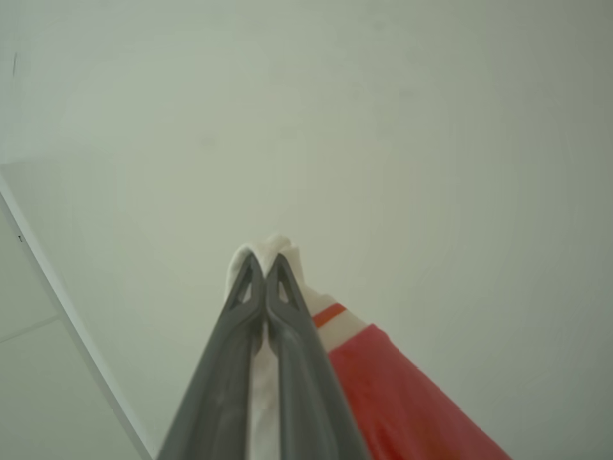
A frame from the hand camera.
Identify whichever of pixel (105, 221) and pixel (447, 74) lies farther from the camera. Looks like pixel (105, 221).
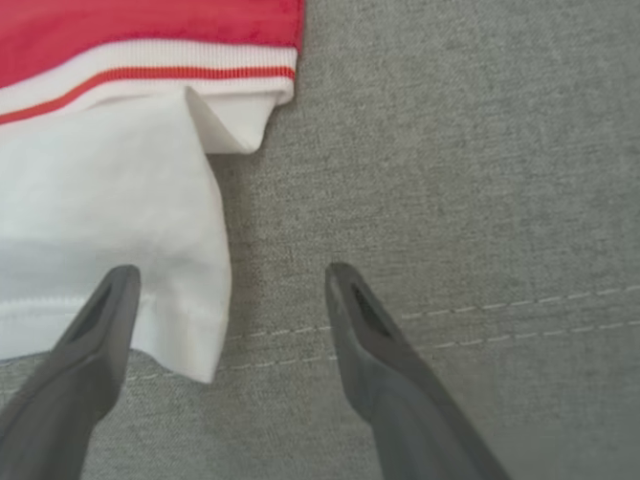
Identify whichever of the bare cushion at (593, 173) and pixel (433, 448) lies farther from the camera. Looks like the bare cushion at (593, 173).
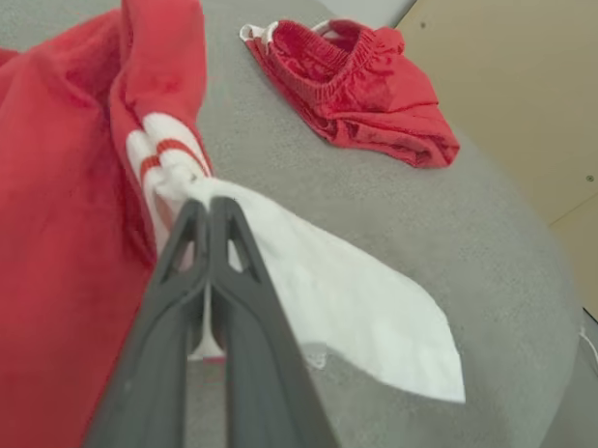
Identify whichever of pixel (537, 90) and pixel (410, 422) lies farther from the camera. Looks like pixel (537, 90).
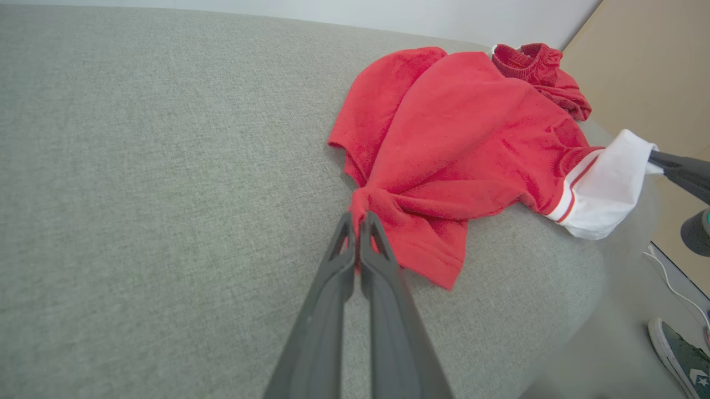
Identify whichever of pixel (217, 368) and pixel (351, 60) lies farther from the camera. Looks like pixel (351, 60).
